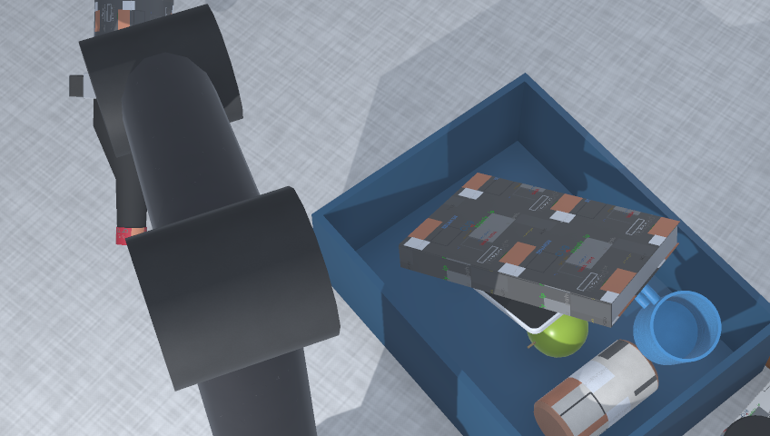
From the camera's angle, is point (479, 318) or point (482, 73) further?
point (482, 73)

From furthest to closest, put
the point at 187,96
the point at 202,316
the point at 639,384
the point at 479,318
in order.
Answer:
the point at 479,318 → the point at 639,384 → the point at 187,96 → the point at 202,316

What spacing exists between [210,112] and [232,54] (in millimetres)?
793

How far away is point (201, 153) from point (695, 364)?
0.786 m

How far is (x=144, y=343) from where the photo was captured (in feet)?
5.055

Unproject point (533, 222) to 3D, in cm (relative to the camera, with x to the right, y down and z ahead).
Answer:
(15.3, 0.5, 144.5)

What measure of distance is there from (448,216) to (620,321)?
23.7cm

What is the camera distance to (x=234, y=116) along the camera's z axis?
1.089 meters

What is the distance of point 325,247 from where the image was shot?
4.956 feet

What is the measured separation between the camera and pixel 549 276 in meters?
1.359

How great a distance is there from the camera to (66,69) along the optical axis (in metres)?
1.740

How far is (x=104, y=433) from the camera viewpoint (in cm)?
148.6

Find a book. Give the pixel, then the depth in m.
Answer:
(541, 247), 1.404 m

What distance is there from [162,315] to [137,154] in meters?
0.209

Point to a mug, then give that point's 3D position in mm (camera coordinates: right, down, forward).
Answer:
(676, 326), at (301, 112, 1451)

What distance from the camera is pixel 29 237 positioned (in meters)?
1.614

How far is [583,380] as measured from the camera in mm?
1440

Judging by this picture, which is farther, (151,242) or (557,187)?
(557,187)

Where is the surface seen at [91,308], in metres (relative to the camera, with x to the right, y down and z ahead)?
(-0.327, 0.101, 1.565)
